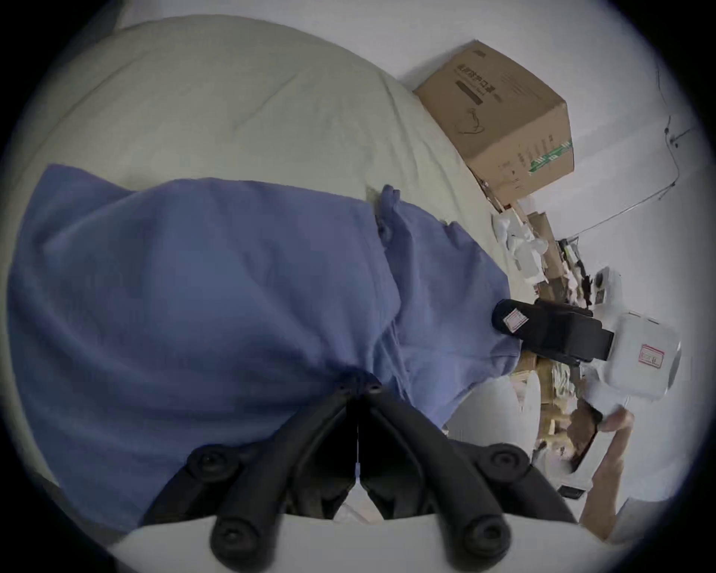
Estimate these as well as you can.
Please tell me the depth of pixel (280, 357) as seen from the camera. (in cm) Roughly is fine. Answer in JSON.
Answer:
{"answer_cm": 10}
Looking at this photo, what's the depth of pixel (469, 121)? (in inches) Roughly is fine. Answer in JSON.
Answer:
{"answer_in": 23}
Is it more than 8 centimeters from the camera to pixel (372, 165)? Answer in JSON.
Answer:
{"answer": true}
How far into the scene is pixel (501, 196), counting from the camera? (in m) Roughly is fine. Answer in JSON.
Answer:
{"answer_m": 0.82}
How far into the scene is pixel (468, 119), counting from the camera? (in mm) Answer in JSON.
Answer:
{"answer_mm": 576}
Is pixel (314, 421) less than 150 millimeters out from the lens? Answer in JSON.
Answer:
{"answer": true}
